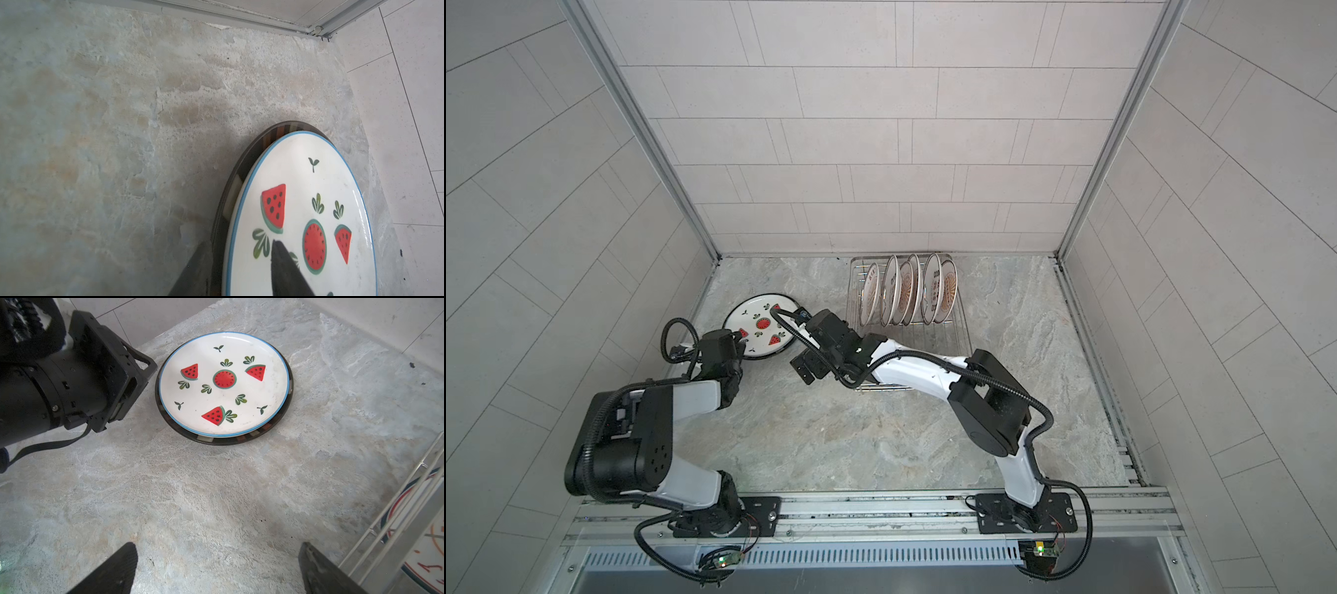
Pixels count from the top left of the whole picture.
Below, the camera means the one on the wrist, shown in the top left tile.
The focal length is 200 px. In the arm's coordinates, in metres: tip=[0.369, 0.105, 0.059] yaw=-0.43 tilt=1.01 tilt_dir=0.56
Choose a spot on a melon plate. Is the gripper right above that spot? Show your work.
Melon plate: at (301, 209)
Spot straight below the gripper: (186, 241)
Error right in the picture ≈ 0.099 m
Error up in the picture ≈ 0.017 m
Picture right, in the arm's axes = (cos(yaw), sin(yaw)) = (cos(-0.43), sin(-0.43)) = (0.909, -0.417)
Picture up, in the arm's axes = (-sin(yaw), cos(yaw)) = (0.417, 0.909)
Move = error right * picture right + error up * picture up = 0.099 * (0.909, -0.417) + 0.017 * (0.417, 0.909) = (0.097, -0.026) m
New position = tip + move = (0.369, 0.105) + (0.097, -0.026) = (0.466, 0.079) m
Length of the move = sqrt(0.097^2 + (-0.026)^2) = 0.100 m
Lined up (within 0.02 m)? 0.100 >= 0.02, so no
